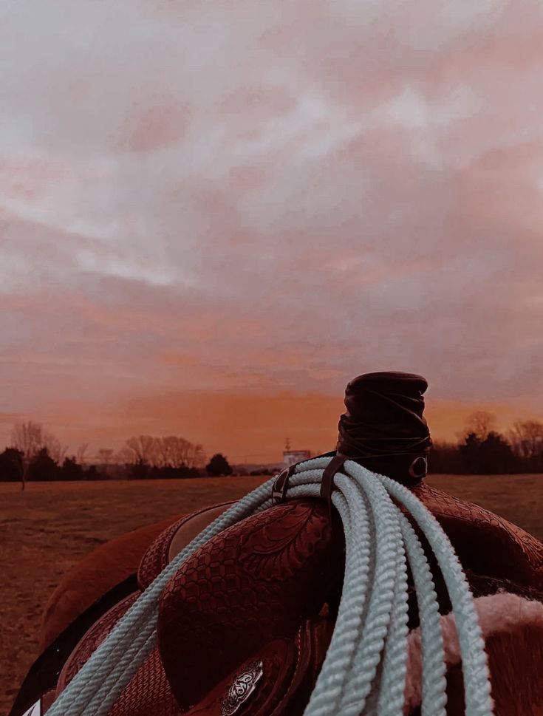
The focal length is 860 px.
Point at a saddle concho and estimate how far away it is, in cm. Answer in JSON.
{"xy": [241, 688], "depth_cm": 57.8}
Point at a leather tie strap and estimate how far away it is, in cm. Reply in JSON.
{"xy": [330, 478], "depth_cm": 70.0}
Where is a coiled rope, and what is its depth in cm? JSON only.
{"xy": [357, 620], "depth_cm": 54.8}
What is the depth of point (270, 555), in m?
0.629
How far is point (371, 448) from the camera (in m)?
0.748
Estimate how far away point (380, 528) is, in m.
0.623
